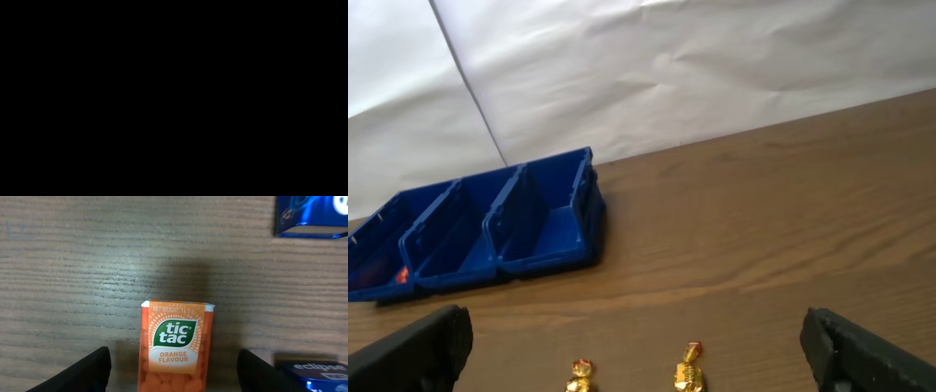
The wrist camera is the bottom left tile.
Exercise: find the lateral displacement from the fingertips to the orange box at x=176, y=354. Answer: With respect to the gripper tips, the lateral displacement of the orange box at x=176, y=354 is 0.4 centimeters right.
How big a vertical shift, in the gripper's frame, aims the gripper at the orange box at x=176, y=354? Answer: In the tool frame, the up-or-down offset from the tool line to the orange box at x=176, y=354 is 1.8 centimeters up.
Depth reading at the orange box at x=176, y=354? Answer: The camera is separated from the orange box at x=176, y=354 by 7.6 centimeters.
